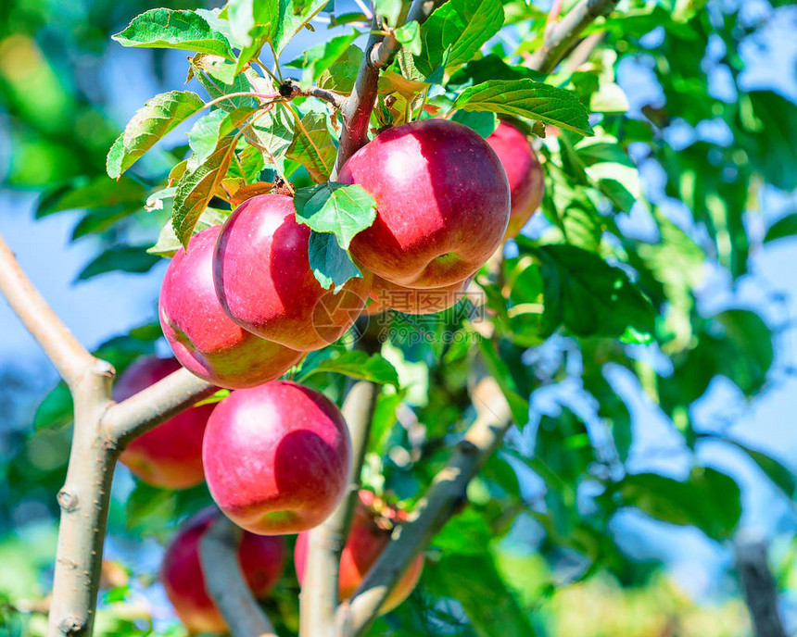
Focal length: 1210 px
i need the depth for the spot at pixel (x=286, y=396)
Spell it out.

seventy-one centimetres

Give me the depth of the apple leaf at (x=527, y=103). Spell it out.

fifty-six centimetres

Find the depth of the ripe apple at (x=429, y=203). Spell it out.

fifty-four centimetres

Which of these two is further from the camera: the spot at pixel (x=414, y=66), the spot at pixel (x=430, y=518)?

the spot at pixel (x=430, y=518)

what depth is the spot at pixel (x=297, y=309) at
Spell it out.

fifty-six centimetres

